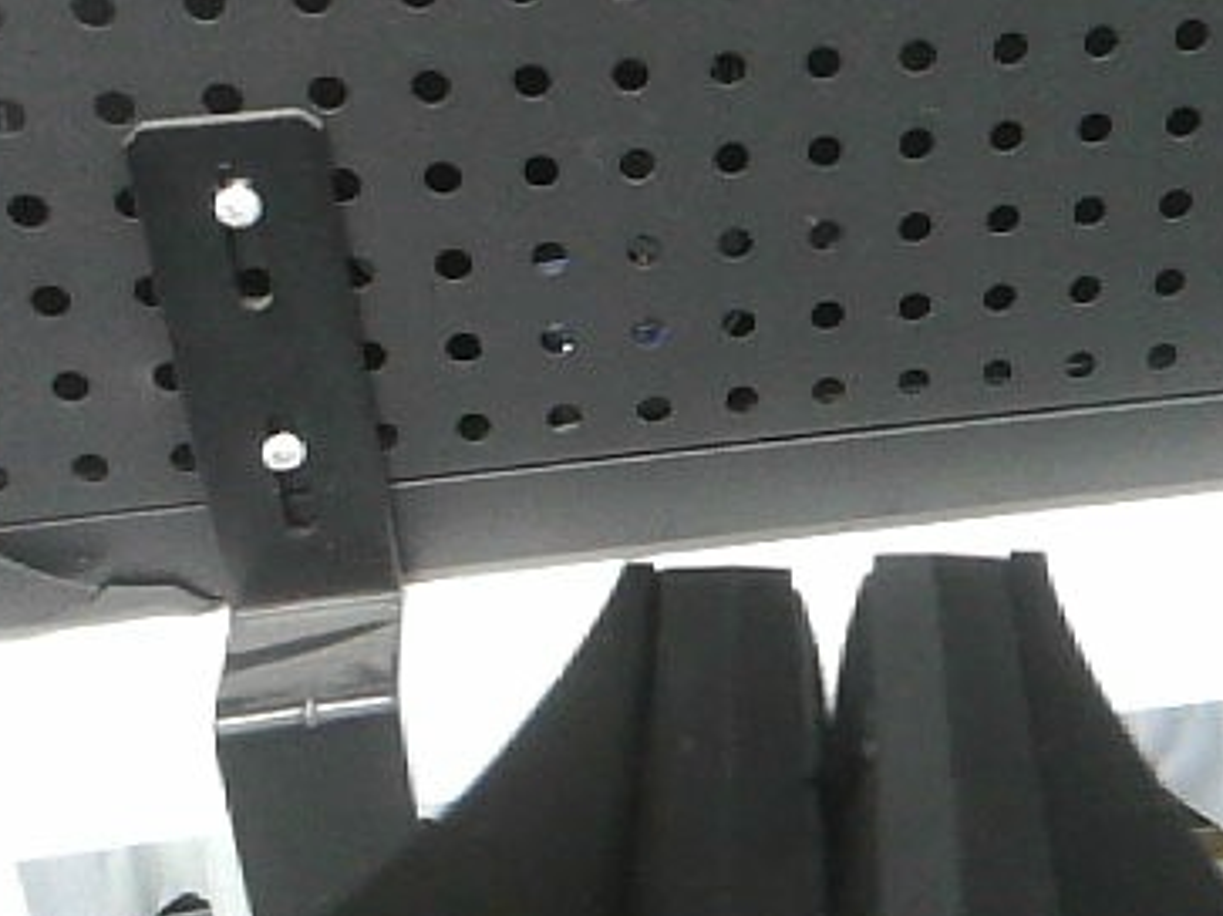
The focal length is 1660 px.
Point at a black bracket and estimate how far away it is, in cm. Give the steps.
Position in the image: (271, 355)
Edges: (217, 537), (390, 511)
Size in the image = sqrt((390 - 217)**2 + (537 - 511)**2) = 175 px
True size ~ 3.0 cm
Depth = focal length * true size / size in the image = 1660 * 3.0 / 175 = 28.5 cm
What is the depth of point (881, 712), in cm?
9.2
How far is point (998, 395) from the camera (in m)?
0.311
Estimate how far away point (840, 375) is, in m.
0.303
